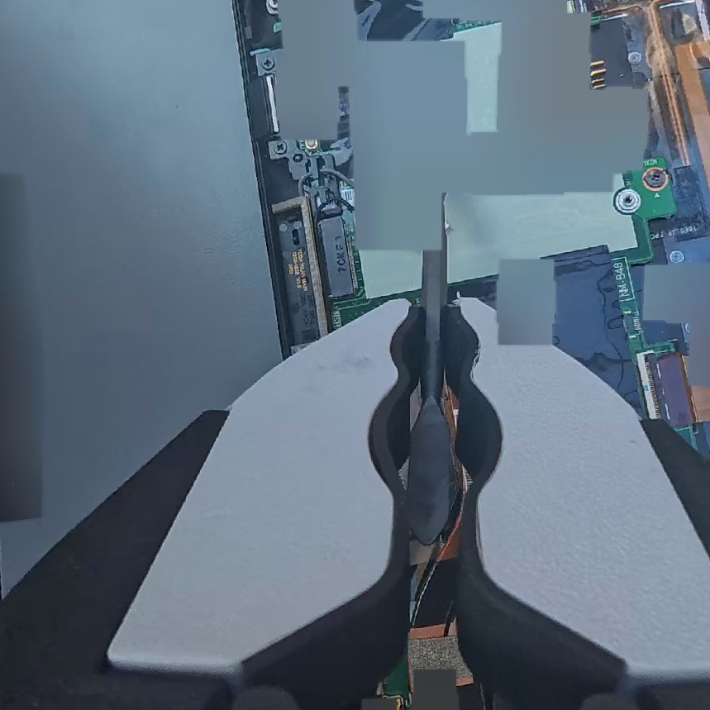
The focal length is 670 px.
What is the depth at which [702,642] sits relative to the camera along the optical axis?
0.204 ft

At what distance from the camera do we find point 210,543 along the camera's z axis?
3.07 inches

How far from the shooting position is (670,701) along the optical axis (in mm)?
58

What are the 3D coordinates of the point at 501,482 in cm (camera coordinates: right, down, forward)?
(1.9, 1.6, 8.3)

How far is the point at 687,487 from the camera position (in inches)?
3.12

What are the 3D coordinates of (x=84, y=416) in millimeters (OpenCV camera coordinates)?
(-79, 18, 212)

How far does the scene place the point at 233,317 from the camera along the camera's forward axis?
0.204 metres

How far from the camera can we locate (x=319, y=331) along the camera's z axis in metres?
0.188

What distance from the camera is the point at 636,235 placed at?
169 millimetres

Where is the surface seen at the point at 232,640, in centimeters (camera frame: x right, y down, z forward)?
(-1.1, 2.8, 6.8)

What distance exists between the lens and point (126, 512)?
0.083 m

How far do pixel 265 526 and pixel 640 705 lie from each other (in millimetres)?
44

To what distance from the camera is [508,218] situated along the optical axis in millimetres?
177
